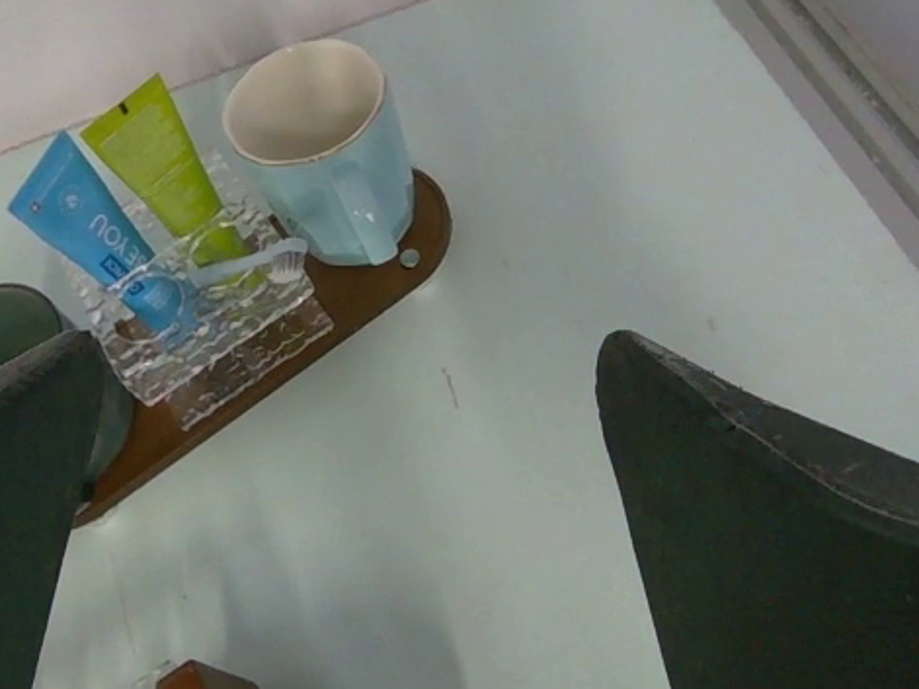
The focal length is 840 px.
Question: How far apart are the jaw tips and the green tube at x=137, y=137? Round it.
Answer: around 27 cm

Question: how far left or right do the fingers have to go to be in line with the pale blue mug at x=309, y=118
Round it.
Answer: left: 2 cm

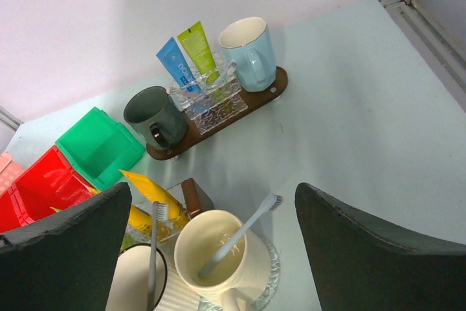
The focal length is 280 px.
Question: How far apart are the jaw tips and the cream mug at x=232, y=287? Round it.
Answer: around 18 cm

Question: how far left or right do the fingers have to go to be in line with the pale blue mug at x=243, y=39
Round it.
Answer: right: 5 cm

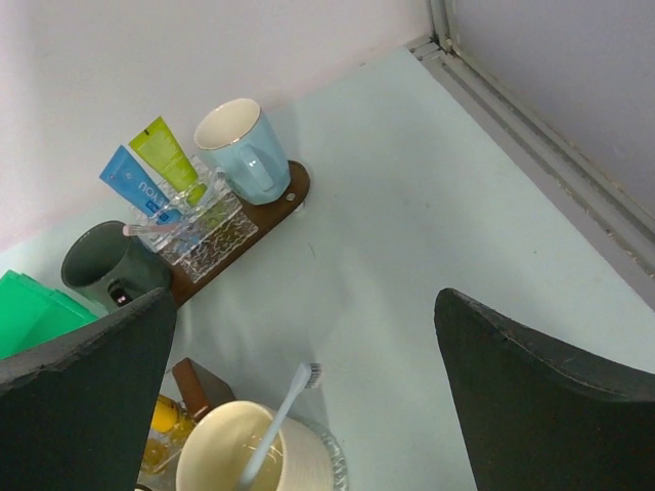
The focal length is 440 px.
Question: How far apart are the jaw tips and the pale toothbrush at x=308, y=375? Round it.
Answer: around 15 cm

